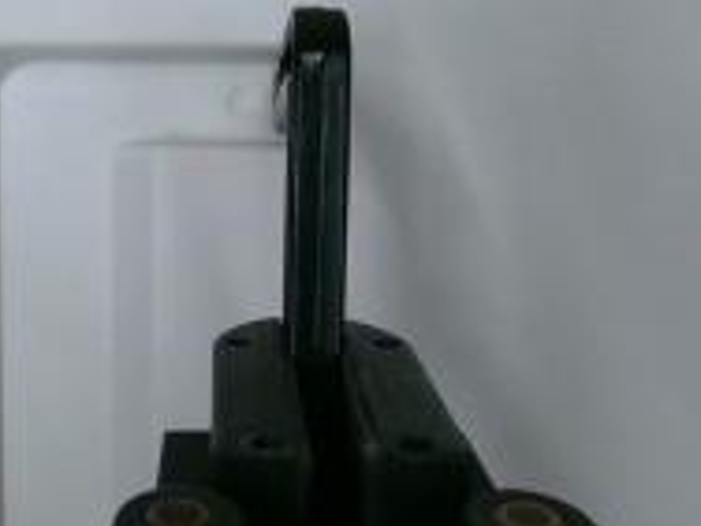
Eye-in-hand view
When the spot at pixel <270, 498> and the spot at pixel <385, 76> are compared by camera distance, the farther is the spot at pixel <385, 76>.
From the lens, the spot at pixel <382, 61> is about 160 millimetres away.
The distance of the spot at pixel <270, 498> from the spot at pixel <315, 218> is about 35 millimetres.
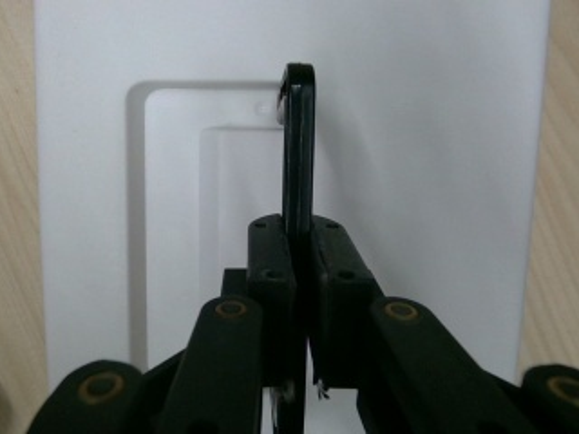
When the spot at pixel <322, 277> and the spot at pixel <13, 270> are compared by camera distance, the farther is the spot at pixel <13, 270>.
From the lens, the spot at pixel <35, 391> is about 202 millimetres away.
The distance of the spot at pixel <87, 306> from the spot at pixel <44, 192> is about 61 millimetres.
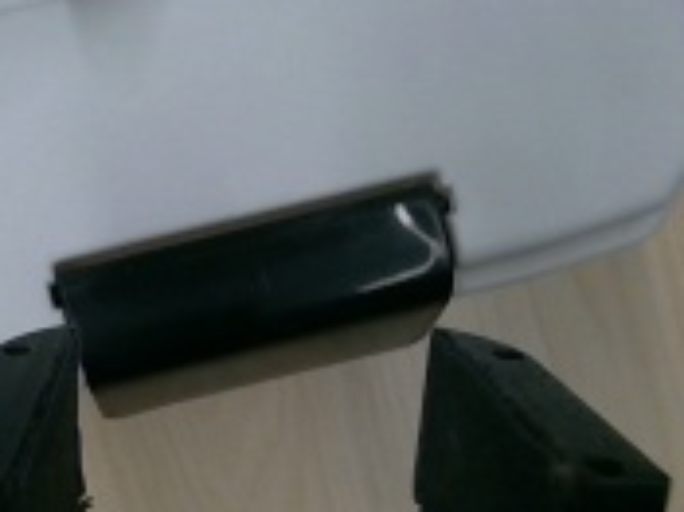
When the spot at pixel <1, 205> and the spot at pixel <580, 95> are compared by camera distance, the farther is the spot at pixel <580, 95>.
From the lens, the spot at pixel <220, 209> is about 147 millimetres away.
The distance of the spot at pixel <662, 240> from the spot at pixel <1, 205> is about 256 millimetres.
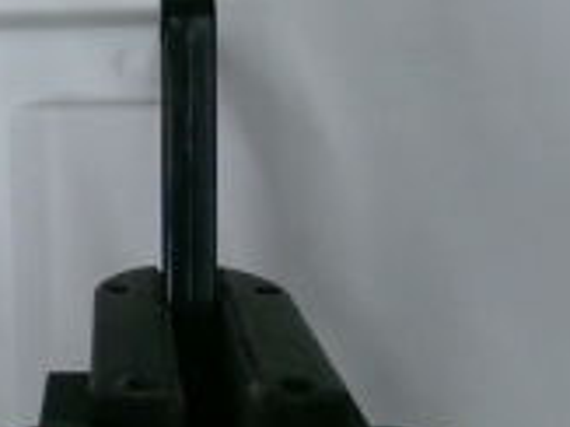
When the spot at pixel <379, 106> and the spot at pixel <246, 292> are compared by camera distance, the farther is the spot at pixel <379, 106>.
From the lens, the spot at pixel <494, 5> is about 173 millimetres away.
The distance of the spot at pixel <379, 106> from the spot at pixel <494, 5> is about 33 millimetres.
